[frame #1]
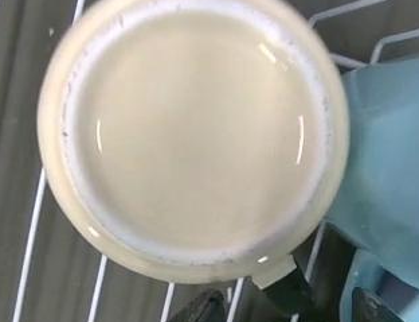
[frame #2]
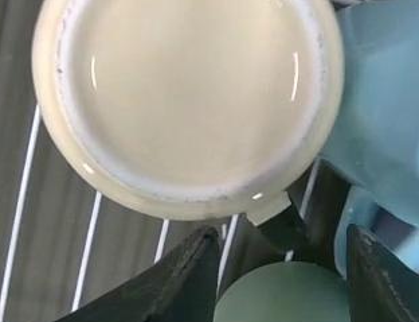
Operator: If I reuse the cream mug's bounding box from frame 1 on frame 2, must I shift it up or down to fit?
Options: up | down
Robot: up
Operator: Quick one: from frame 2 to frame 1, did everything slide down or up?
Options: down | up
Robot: down
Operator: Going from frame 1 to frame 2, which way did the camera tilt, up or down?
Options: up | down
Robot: down
